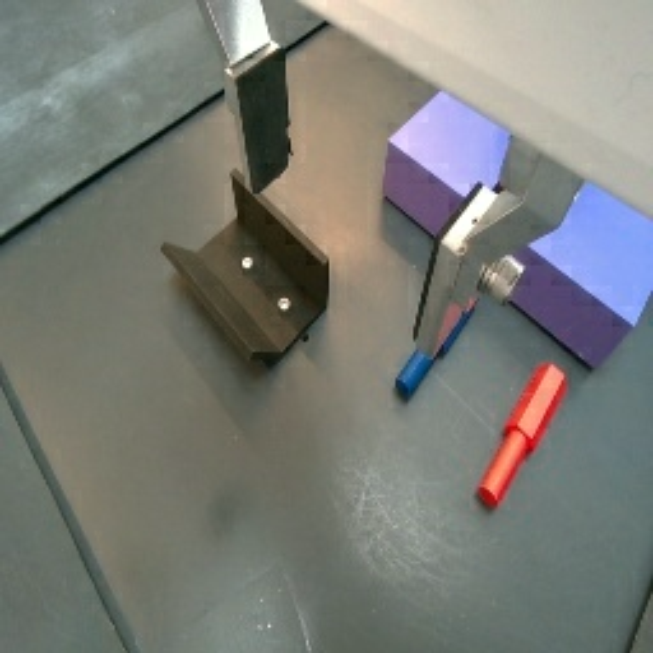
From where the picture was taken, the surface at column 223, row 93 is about 19.6 inches away.
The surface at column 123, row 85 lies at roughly 17.2 inches from the camera.
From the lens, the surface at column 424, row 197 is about 14.8 inches away.
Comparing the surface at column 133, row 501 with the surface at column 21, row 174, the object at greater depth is the surface at column 21, row 174.
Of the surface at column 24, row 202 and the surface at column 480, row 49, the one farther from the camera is the surface at column 24, row 202.
